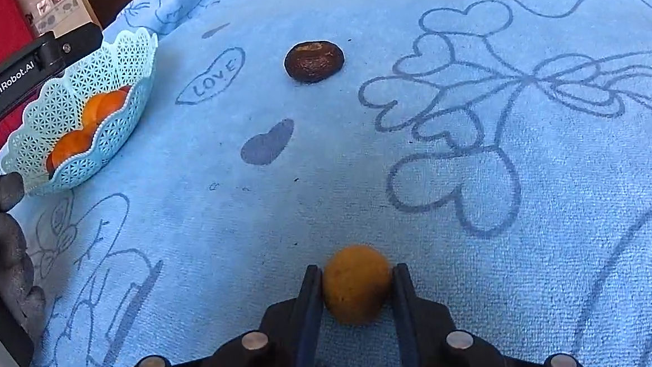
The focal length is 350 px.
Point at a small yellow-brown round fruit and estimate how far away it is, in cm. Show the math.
Location: (358, 271)
Edges: (356, 245), (356, 324)
Apparent span = 324 - 245 = 79 px
Real span ≈ 2.8 cm
Depth = focal length · real span / apparent span = 350 · 2.8 / 79 = 12.4 cm
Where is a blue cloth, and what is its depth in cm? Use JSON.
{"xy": [532, 124], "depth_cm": 15.9}
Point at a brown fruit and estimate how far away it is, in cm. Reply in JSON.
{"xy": [308, 61], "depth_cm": 21.6}
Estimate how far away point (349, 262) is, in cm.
11.6
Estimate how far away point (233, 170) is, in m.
0.19
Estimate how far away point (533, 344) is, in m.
0.10
